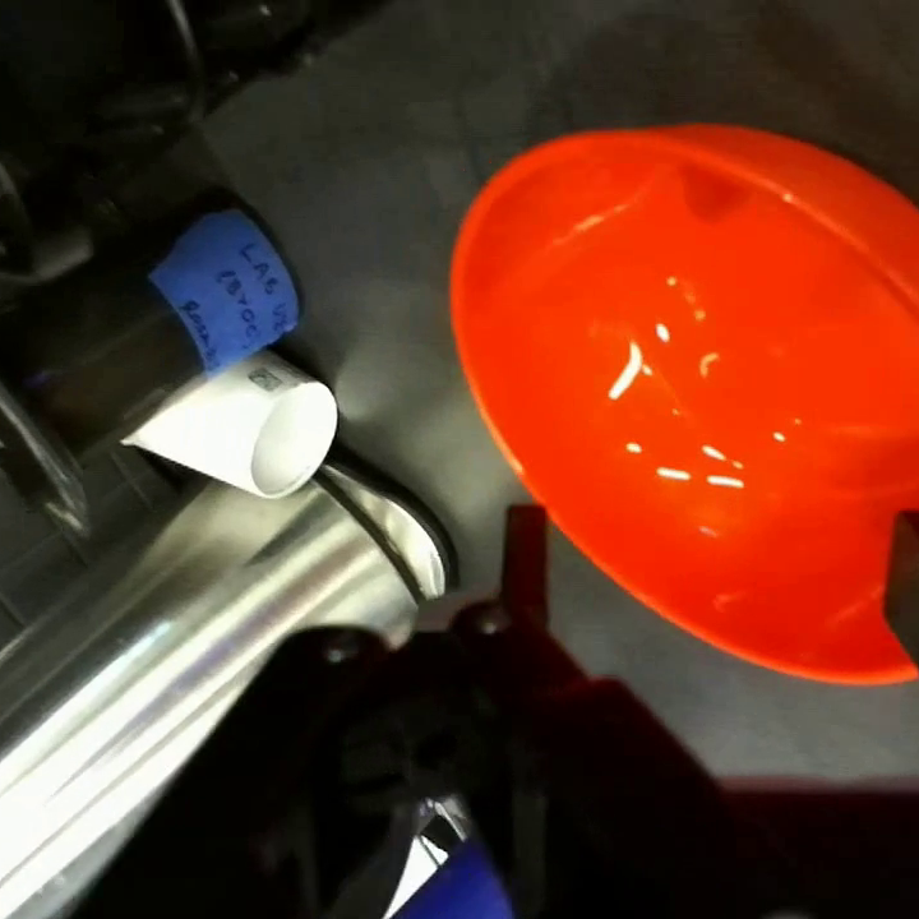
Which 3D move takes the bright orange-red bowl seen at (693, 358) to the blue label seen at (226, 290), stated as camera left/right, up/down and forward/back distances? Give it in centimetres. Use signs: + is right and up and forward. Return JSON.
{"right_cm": -16.0, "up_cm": 3.7, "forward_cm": 10.7}
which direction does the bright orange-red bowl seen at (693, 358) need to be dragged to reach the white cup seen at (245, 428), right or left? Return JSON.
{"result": "left"}
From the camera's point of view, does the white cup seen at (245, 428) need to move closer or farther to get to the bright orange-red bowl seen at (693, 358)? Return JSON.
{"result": "closer"}
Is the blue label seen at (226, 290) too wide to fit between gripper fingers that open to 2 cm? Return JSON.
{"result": true}
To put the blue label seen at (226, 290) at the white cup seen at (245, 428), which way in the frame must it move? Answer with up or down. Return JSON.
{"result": "down"}
